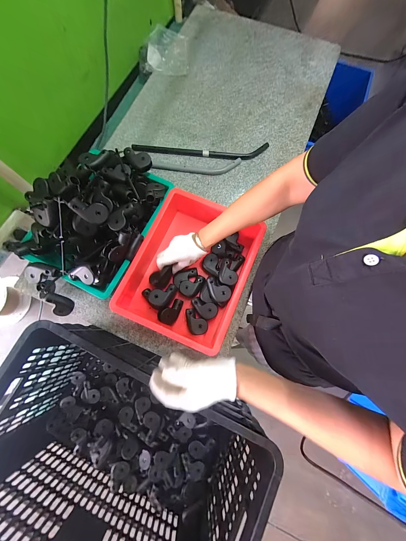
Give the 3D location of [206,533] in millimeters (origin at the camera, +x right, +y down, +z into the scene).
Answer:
(7, 641, 518)

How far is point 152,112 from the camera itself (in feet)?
2.350

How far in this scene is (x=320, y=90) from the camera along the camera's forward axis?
70.7 cm

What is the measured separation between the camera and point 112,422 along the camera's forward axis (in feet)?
1.872

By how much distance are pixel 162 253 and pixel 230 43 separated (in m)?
0.823

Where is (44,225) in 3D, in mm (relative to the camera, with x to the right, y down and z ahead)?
(-336, -95, 451)

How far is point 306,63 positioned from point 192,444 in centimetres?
123.5

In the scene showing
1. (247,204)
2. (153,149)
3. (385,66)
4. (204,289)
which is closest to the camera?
(247,204)

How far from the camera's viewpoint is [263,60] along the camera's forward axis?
0.732m

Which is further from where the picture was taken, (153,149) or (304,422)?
(153,149)

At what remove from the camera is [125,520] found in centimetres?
48.7

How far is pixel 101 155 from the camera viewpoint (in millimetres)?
516

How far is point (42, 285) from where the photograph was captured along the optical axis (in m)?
0.486

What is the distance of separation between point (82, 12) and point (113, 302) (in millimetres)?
765

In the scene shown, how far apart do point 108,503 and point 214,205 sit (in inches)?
30.00

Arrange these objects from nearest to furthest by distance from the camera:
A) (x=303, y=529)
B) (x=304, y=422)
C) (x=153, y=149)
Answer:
(x=304, y=422)
(x=153, y=149)
(x=303, y=529)

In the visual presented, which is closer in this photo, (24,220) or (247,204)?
(247,204)

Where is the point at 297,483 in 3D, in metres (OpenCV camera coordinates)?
(0.508, 1.151, 1.148)

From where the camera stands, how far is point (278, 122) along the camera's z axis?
687mm

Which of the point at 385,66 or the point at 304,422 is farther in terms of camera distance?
the point at 385,66

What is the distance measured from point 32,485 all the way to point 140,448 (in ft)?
0.748

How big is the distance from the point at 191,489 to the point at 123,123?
1.090m

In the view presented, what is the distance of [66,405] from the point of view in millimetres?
615
